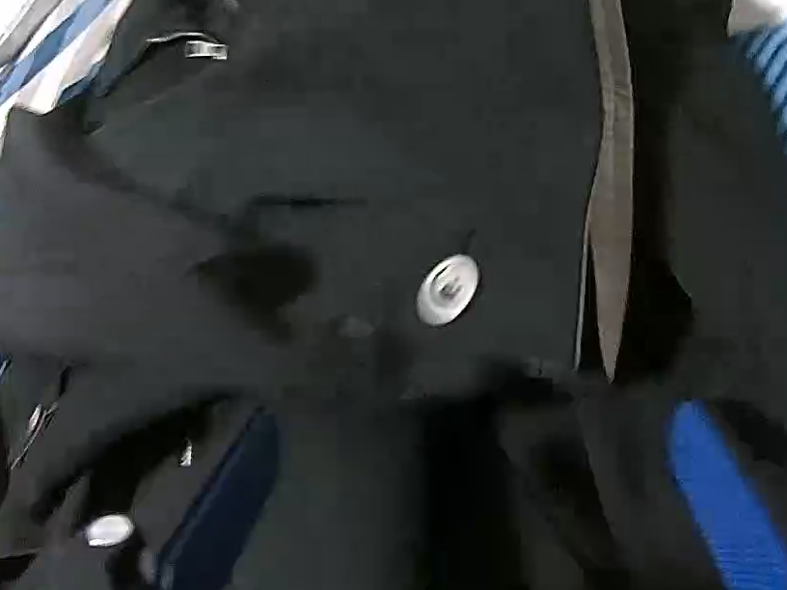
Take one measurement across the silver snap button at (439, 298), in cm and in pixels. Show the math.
Real size ≈ 2.1 cm
Edges: (419, 319), (476, 262)
Apparent size = √((476 - 419)² + (319 - 262)²) = 81 px
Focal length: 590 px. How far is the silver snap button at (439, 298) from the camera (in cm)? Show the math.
Depth = focal length × real size / apparent size = 590 × 2.1 / 81 = 15.3 cm
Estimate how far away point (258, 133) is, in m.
0.225
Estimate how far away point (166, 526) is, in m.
0.068
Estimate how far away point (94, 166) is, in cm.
27.5
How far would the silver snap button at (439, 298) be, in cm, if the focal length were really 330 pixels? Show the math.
Depth = focal length × real size / apparent size = 330 × 2.1 / 81 = 8.6 cm
